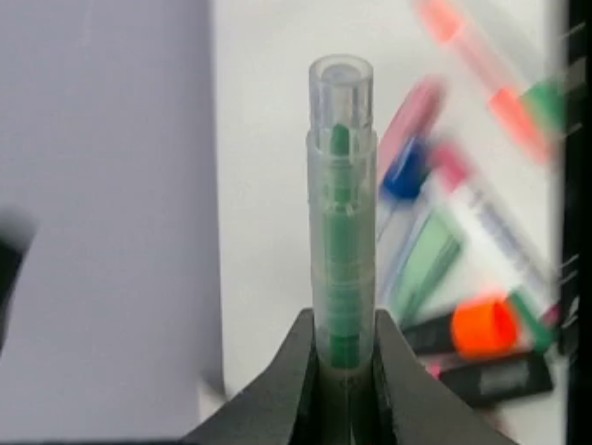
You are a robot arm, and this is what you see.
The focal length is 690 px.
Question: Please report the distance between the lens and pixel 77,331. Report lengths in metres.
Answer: Pixel 77,331 sits about 0.746 metres away.

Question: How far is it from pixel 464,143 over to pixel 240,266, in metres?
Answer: Just about 0.366 metres.

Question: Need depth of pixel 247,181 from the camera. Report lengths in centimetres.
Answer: Roughly 65.9 centimetres from the viewpoint.

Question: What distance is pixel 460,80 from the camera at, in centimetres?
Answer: Close to 36.3 centimetres.

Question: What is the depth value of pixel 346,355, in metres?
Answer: Pixel 346,355 sits about 0.111 metres away.

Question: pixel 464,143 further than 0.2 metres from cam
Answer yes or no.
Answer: yes

